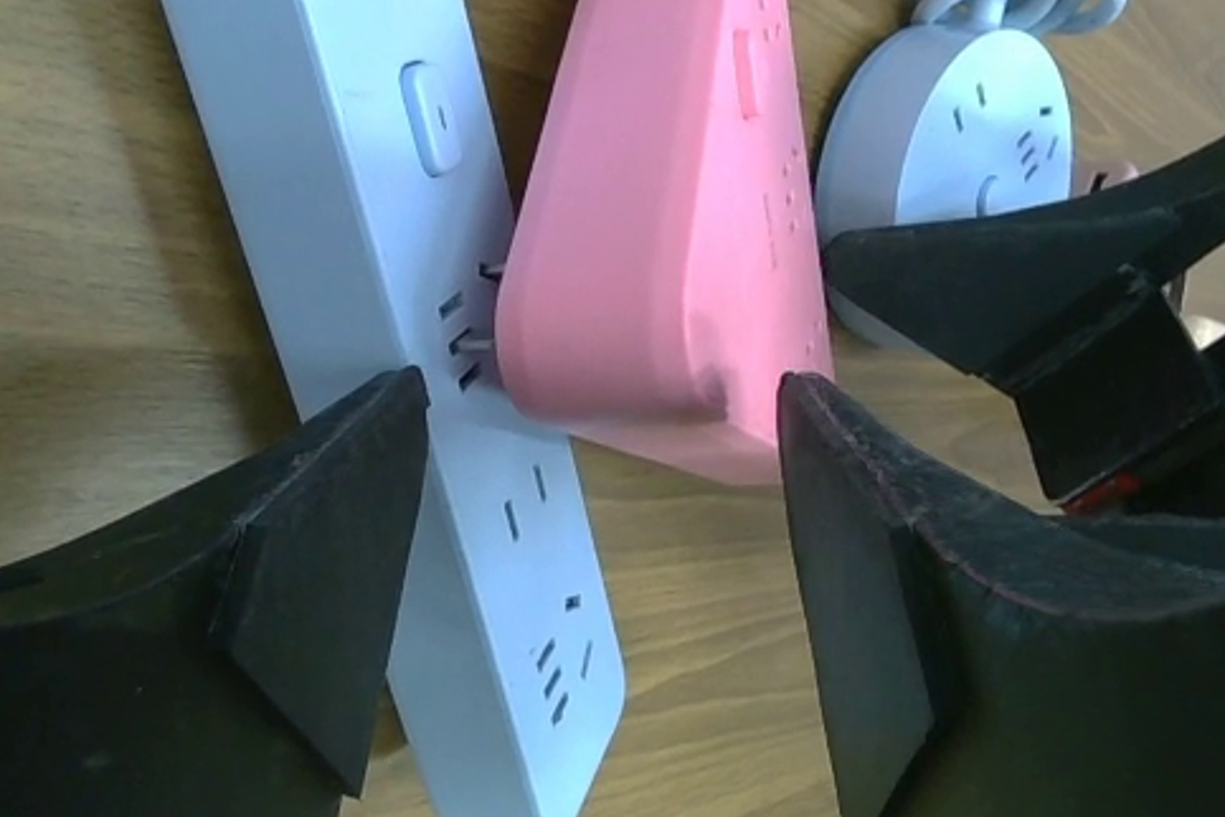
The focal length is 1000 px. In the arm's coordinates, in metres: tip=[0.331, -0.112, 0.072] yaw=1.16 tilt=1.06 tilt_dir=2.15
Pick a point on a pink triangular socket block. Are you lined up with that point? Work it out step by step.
Pink triangular socket block: at (660, 298)
Going straight down, the gripper lands at: (602, 388)
Error right in the image ≈ -0.001 m
Error up in the image ≈ 0.014 m
Image right, in the arm's axes = (cos(yaw), sin(yaw)) = (cos(1.16), sin(1.16)) = (0.399, 0.917)
Image up, in the arm's axes = (-sin(yaw), cos(yaw)) = (-0.917, 0.399)
Move = error right × image right + error up × image up = -0.001 × (0.399, 0.917) + 0.014 × (-0.917, 0.399) = (-0.013, 0.005) m
New position = tip + move = (0.331, -0.112) + (-0.013, 0.005) = (0.318, -0.107) m
Distance to move = √((-0.013)² + 0.005²) = 0.014 m
Lined up (within 0.02 m)? 0.014 < 0.02, so yes
